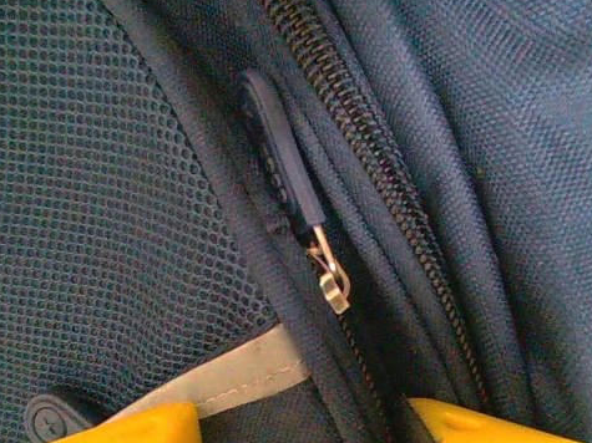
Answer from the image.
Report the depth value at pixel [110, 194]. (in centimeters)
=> About 8.6 centimeters from the camera.
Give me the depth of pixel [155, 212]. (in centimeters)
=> That's 8.2 centimeters.
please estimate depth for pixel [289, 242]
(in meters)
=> Roughly 0.079 meters from the viewpoint.
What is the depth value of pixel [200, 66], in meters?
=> Estimated at 0.082 meters.
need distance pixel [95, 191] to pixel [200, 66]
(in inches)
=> It comes to 1.1 inches.
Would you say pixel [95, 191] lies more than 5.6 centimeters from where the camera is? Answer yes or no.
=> yes
